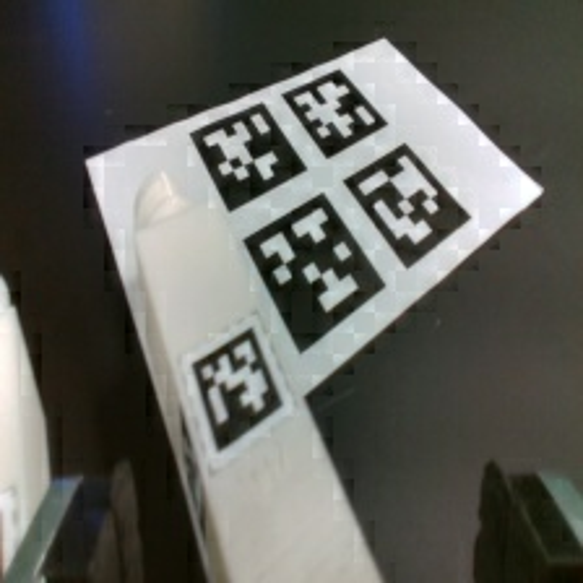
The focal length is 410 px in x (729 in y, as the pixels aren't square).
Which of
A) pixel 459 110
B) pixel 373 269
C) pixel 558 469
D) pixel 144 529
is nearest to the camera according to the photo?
pixel 144 529

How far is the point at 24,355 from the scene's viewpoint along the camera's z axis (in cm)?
12.6

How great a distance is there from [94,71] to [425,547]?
244mm

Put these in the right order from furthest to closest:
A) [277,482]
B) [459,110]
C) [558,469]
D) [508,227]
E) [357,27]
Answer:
[357,27] > [459,110] > [508,227] > [558,469] > [277,482]

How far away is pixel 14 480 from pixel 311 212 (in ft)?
0.470

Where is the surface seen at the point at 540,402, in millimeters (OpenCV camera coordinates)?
(97, 26, 164)

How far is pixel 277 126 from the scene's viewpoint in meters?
0.245

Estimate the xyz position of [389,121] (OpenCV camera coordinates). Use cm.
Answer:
(5.8, -5.8, 25.7)

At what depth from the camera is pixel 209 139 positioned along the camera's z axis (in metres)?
0.233

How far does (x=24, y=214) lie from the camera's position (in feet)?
0.635

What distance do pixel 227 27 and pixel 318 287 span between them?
17.2 centimetres

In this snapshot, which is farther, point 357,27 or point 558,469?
point 357,27

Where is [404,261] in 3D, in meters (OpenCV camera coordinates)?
(0.052, -0.007, 0.197)

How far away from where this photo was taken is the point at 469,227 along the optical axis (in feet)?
0.698

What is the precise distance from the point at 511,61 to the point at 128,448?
306mm

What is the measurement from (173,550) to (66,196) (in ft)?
0.416

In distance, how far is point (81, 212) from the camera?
197 millimetres

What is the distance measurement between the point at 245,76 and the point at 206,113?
3.7cm

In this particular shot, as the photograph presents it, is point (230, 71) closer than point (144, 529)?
No

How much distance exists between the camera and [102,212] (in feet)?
0.648

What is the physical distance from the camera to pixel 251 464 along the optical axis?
0.353 feet

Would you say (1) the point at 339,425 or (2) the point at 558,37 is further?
(2) the point at 558,37

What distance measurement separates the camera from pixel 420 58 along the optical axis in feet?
0.996
